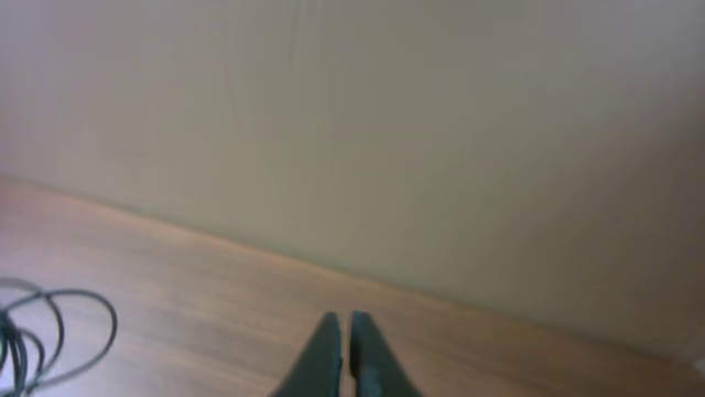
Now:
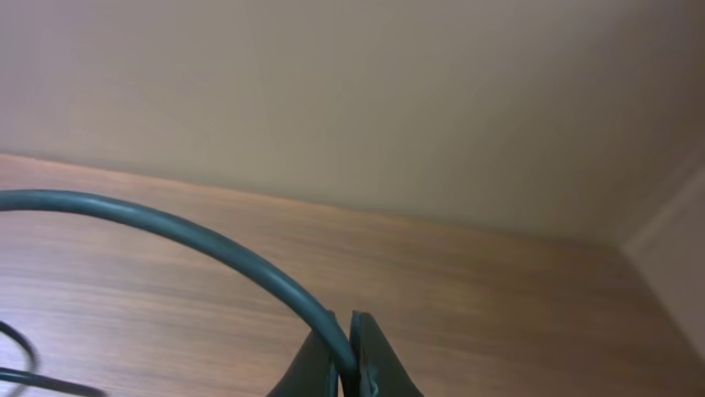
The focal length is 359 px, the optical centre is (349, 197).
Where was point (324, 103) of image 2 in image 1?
[375, 181]
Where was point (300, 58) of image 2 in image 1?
[356, 140]
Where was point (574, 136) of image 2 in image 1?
[631, 234]
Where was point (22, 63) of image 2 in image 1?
[121, 128]
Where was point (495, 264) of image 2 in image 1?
[542, 362]
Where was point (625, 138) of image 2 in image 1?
[690, 241]
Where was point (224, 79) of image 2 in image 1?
[285, 153]
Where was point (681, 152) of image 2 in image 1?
out of view
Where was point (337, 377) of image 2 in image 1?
on the gripper
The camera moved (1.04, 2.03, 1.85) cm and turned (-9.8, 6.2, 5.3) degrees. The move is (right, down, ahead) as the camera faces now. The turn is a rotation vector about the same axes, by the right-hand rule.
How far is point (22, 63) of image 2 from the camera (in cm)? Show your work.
Match in image 1: (121, 128)
Lens distortion: small
Without the rotation = (121, 128) rotated by (9.8, -6.2, -5.3) degrees = (40, 79)
Disparity in x = 40 − 22 = 18 px
Pixels from centre = 40 − 349 = -309 px
Depth = (focal length × move right − pixels from centre × move ahead) ÷ disparity = (359 × 1.04 − (-309) × 1.85) ÷ 18 = (373.36 − (-571.65)) ÷ 18 = 945.01 ÷ 18 = 52.5 cm
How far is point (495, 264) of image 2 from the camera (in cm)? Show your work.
Match in image 1: (542, 362)
Lens distortion: small
Without the rotation = (542, 362) rotated by (9.8, -6.2, -5.3) degrees = (496, 272)
Disparity in y = 272 − 264 = 8 px, too small to triangulate
Depth ≈ 60.4 cm
